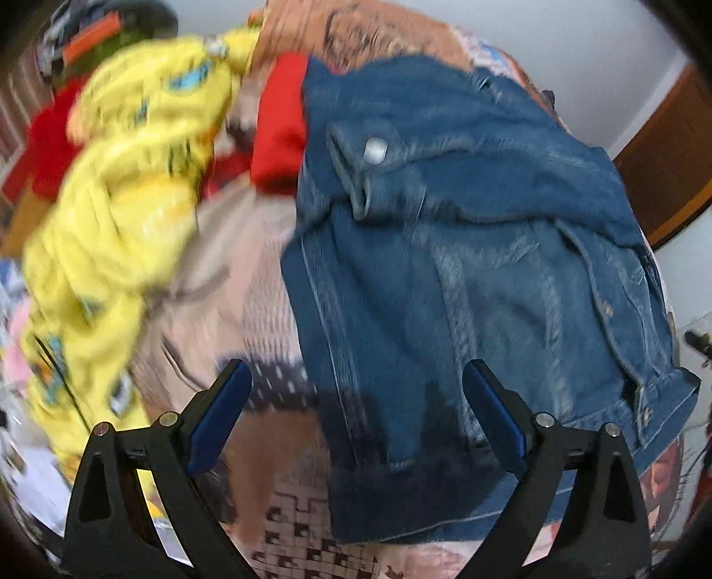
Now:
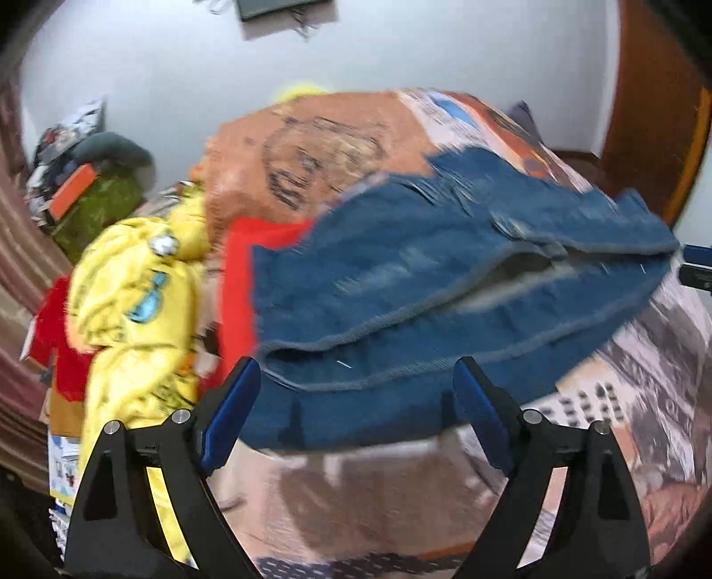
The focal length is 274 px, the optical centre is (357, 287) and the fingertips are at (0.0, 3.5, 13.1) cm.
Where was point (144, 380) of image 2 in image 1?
[159, 133]
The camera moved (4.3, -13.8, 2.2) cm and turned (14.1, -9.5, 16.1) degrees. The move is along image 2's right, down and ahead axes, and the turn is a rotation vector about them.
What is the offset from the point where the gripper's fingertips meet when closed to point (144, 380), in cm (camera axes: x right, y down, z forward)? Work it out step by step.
Match in image 1: (159, 133)
Lens distortion: too large to triangulate
Depth ≈ 21.1 cm
Right of the camera ≈ -22.4 cm
Down from the camera ≈ 9.8 cm
From the fingertips = (right, down, depth) - fingertips = (-22.4, 9.8, 21.1) - (0.0, 3.5, 13.1) = (-22.4, 6.3, 8.0) cm
Between the fingers? no
